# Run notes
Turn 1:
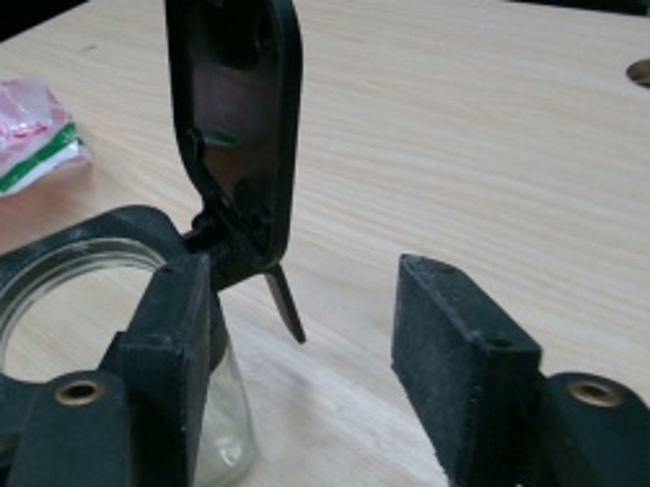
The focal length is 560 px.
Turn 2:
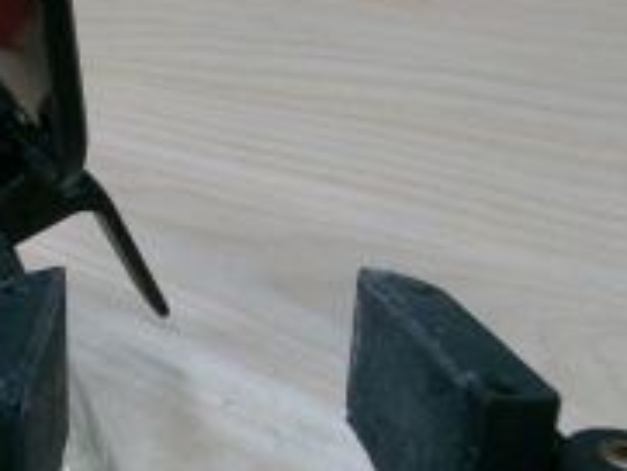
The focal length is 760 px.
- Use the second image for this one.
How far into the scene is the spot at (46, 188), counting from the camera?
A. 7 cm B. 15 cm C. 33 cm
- B.
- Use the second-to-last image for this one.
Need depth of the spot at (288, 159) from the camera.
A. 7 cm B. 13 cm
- B.
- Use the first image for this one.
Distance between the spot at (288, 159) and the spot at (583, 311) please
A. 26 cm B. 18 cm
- B.
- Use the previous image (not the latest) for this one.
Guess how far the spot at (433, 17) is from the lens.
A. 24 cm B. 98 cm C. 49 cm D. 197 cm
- C.
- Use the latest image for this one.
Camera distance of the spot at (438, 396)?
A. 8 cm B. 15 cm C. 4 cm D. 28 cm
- A.
